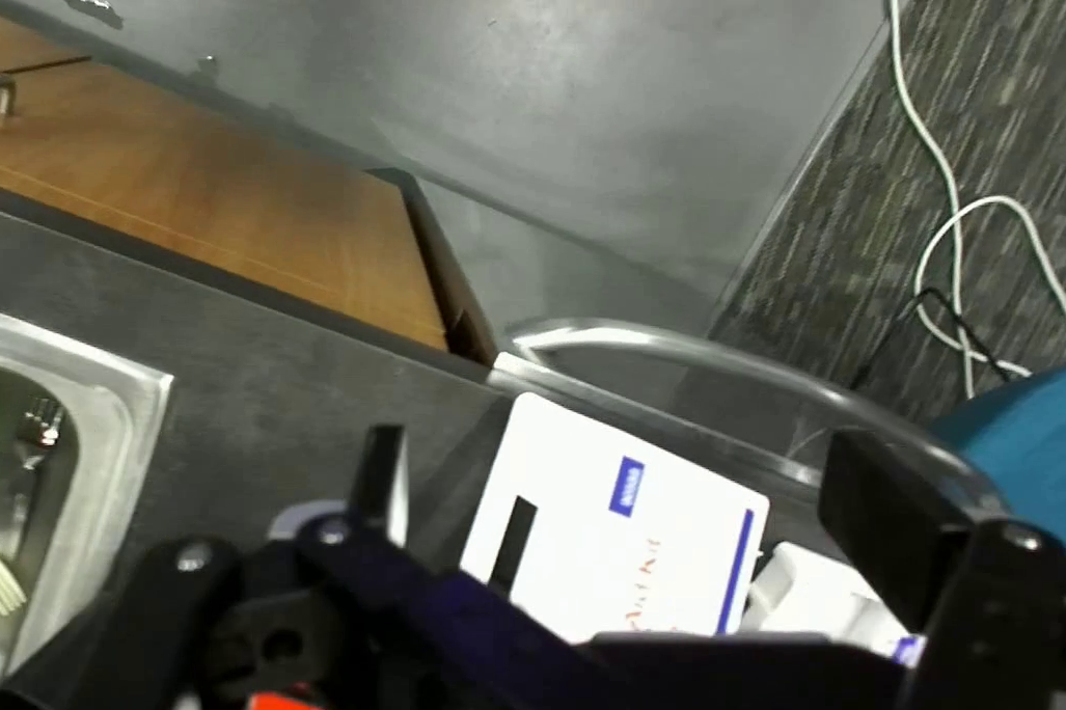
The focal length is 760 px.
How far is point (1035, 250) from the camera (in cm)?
155.9
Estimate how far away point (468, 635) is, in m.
0.086
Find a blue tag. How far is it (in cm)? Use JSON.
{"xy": [630, 468], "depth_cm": 48.7}
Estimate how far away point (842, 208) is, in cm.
144.9
